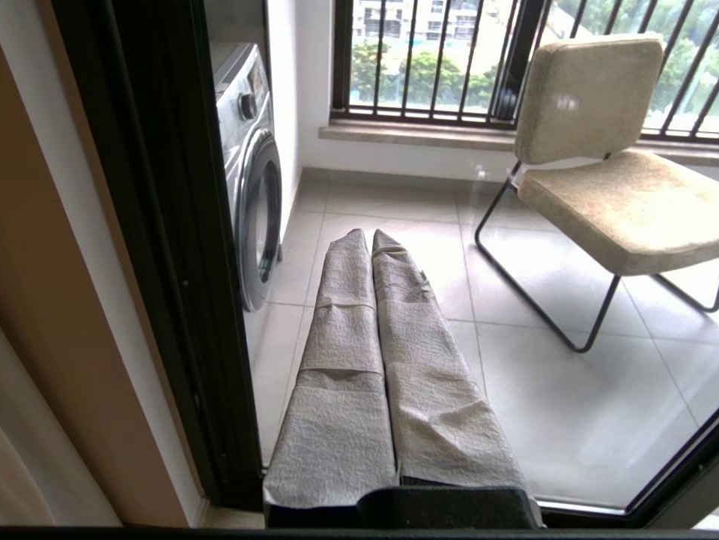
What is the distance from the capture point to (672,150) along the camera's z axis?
2.108 m

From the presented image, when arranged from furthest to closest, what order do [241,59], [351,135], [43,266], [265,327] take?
1. [351,135]
2. [265,327]
3. [241,59]
4. [43,266]

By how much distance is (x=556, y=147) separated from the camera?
169.7 centimetres

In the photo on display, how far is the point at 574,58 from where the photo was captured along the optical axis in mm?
1550

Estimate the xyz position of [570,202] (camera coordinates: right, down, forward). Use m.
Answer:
(0.638, -0.202, 1.535)

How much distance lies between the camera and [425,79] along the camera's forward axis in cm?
208.0

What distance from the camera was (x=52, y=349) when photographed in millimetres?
621

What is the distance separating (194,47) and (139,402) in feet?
1.584

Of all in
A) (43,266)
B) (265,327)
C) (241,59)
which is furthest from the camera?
(265,327)

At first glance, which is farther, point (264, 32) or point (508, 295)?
point (508, 295)

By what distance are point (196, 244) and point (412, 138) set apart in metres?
1.590

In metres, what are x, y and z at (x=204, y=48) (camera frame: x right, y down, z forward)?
(-0.165, -0.234, 0.513)

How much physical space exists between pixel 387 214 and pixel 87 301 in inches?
62.92

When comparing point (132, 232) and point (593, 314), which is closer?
point (132, 232)

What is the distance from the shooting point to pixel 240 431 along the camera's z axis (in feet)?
3.256

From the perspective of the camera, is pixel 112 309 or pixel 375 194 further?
pixel 375 194

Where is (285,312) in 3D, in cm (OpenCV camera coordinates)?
(-25.1, 14.7, 164.6)

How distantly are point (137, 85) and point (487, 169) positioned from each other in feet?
6.101

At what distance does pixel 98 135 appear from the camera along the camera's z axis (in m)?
0.505

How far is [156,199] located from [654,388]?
1.526m

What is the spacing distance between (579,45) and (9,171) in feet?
5.227

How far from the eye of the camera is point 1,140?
0.434 m

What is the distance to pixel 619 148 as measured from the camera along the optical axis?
5.970 ft
